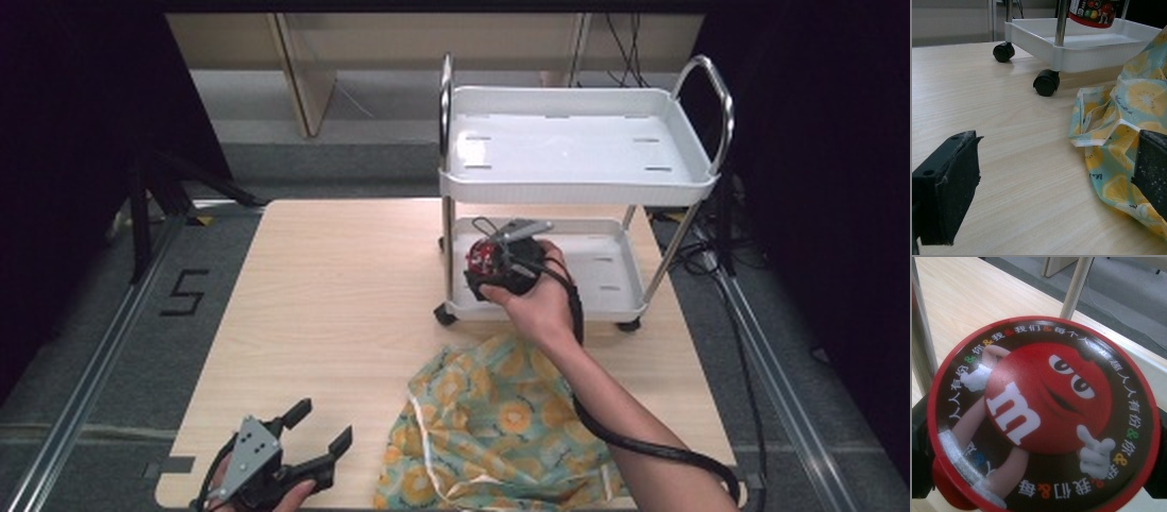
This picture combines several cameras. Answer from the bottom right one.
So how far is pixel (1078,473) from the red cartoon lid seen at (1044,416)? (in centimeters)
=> Approx. 1.8 centimeters
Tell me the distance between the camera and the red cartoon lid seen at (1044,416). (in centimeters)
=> Approx. 6.9 centimeters
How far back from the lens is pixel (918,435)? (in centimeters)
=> Approx. 6.5 centimeters
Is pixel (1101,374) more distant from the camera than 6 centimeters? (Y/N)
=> Y
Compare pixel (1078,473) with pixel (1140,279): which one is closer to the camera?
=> Pixel (1078,473)
